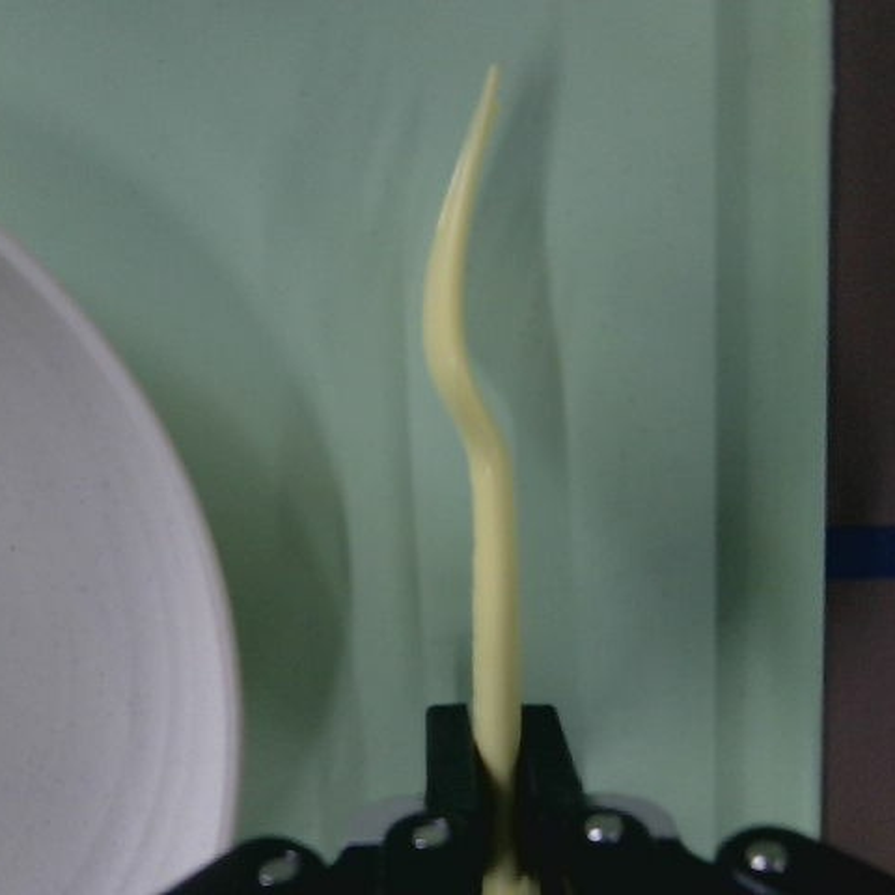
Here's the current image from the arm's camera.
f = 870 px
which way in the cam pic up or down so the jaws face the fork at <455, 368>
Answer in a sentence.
It has to go up to point at the fork at <455, 368>.
